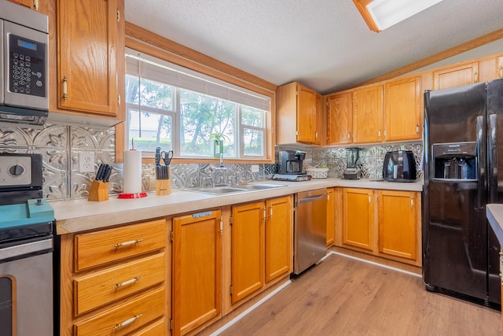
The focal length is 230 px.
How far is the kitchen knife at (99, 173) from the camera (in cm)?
140.7
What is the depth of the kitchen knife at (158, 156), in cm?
166.4
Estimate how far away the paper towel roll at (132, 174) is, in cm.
151.9
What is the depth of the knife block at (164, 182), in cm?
163.1
